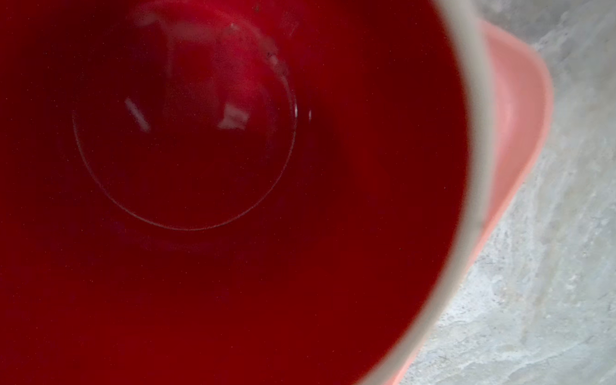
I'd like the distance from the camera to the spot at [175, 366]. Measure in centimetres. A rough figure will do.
6 cm
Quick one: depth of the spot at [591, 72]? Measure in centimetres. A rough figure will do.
16 cm
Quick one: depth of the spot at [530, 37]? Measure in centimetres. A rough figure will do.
14 cm
